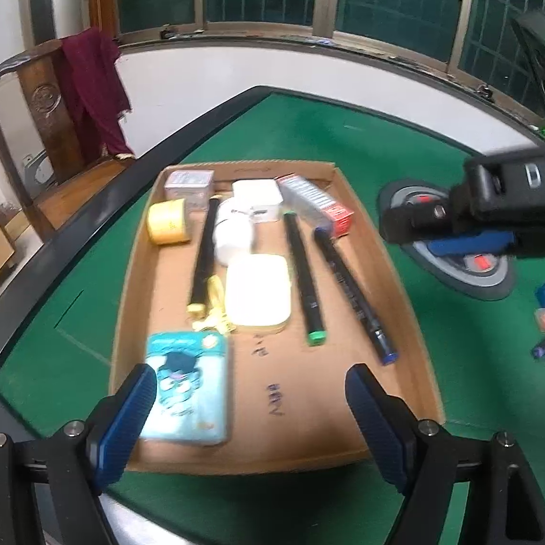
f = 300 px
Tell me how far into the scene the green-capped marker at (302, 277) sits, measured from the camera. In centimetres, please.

Somewhere near 24.4 cm.

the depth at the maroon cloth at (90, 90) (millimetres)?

That's 683 mm.

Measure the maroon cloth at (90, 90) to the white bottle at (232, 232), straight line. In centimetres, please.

It comes to 89.1 cm.

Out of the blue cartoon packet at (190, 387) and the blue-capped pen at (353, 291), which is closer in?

It looks like the blue cartoon packet is nearer.

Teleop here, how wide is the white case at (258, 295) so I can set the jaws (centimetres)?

I'd estimate 4.9 cm.

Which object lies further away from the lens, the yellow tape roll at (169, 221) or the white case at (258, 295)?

The yellow tape roll is the farther one.

